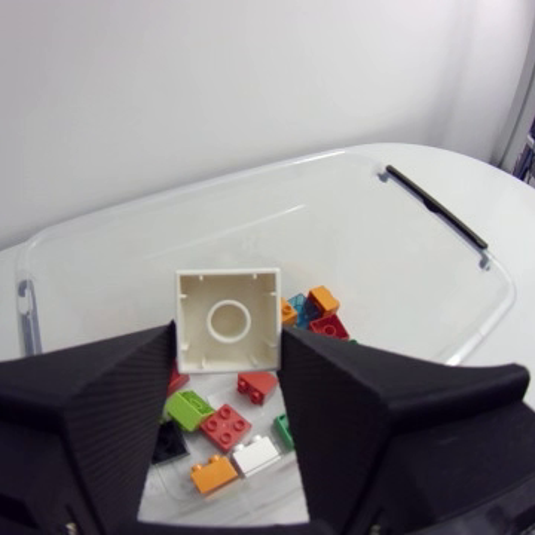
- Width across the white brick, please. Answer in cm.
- Something like 3.1 centimeters.
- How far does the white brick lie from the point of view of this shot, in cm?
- 10.1 centimeters or so.
